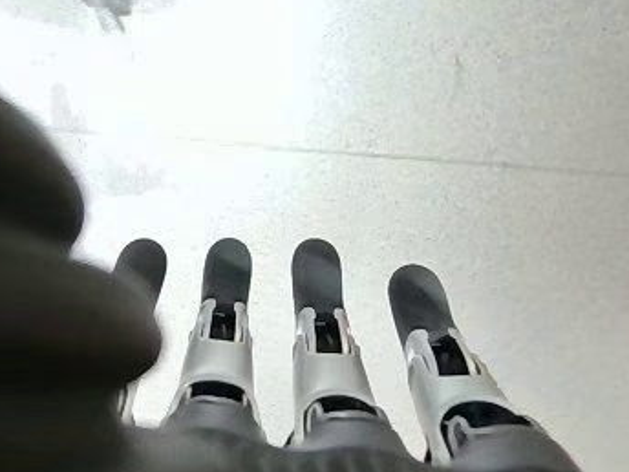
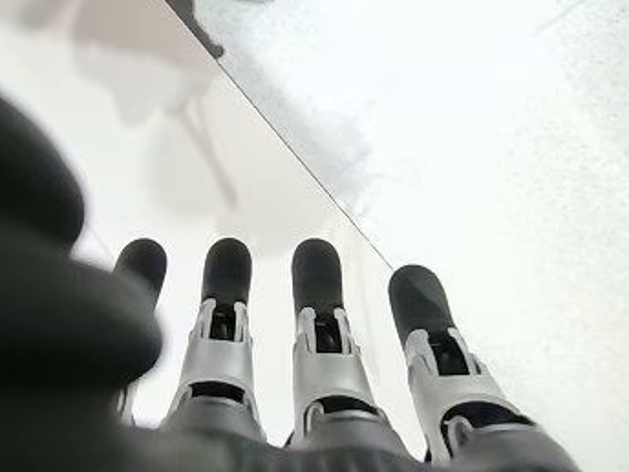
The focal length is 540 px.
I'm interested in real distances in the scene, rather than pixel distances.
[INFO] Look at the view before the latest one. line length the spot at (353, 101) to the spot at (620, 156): 31.2 centimetres
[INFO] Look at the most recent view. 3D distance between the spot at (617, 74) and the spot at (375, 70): 22.6 centimetres
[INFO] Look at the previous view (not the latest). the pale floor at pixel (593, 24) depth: 61.5 centimetres
